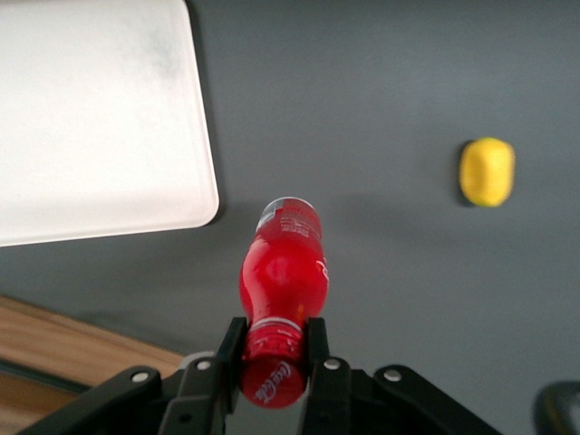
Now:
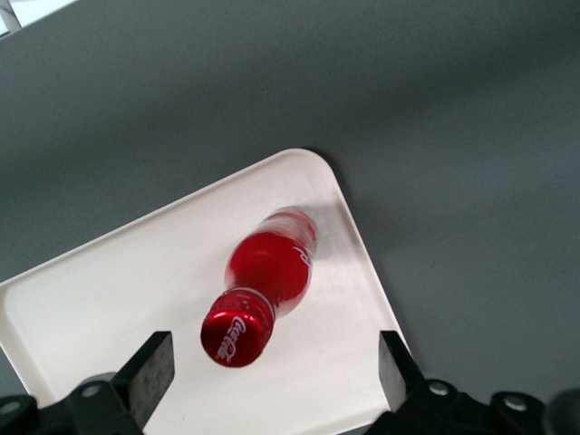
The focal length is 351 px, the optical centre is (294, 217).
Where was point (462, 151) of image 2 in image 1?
[294, 36]
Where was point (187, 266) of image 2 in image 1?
[50, 56]
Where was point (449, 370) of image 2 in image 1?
[244, 206]
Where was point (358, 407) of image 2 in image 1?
[169, 217]
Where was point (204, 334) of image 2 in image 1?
moved
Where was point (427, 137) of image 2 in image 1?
[271, 14]
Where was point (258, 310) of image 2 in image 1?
moved
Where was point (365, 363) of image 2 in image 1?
[182, 183]
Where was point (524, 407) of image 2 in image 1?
on the gripper
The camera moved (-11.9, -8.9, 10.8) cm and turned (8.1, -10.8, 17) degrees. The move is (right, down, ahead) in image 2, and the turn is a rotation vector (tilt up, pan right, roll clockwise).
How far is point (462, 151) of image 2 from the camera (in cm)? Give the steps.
Match in image 1: (294, 36)
Lens distortion: small
Without the rotation = (294, 36) rotated by (-8.1, 10.8, -17) degrees = (315, 92)
Shift in x = 315 - 462 = -147 px
Pixels from centre = 315 - 294 = 21 px
Depth = (focal length * move right - pixels from centre * move ahead) / shift = (351 * (-11.9) - 21 * 10.8) / (-147) = (-4176.9 - 226.8) / (-147) = -4403.7 / (-147) = 30.0 cm
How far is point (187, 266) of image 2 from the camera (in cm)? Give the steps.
Match in image 1: (50, 56)
Lens distortion: small
Without the rotation = (50, 56) rotated by (-8.1, 10.8, -17) degrees = (120, 183)
Shift in y = 183 - 266 = -83 px
Pixels from centre = 183 - 217 = -34 px
Depth = (focal length * move down - pixels from centre * move ahead) / shift = (351 * (-8.9) - (-34) * 10.8) / (-83) = (-3123.9 - (-367.2)) / (-83) = -2756.7 / (-83) = 33.2 cm
